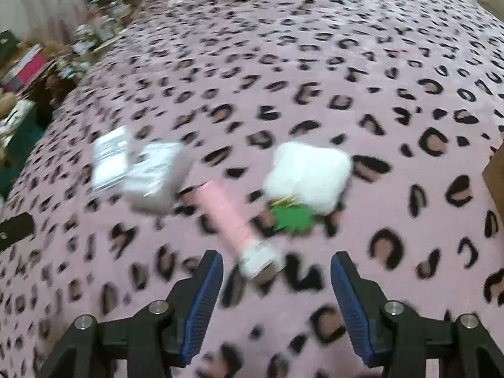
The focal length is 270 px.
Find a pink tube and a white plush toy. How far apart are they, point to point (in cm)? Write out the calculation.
Pink tube: pixel (226, 215), depth ≈ 22.3 cm
White plush toy: pixel (310, 174), depth ≈ 21.8 cm
Offset in the image plane ≈ 7.9 cm
Depth offset = 22.3 - 21.8 = 0.5 cm
Distance = sqrt(offset in the image plane^2 + depth offset^2) = sqrt(7.9^2 + 0.5^2) = 7.9 cm
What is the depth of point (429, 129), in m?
0.25
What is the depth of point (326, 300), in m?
0.19
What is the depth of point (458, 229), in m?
0.19
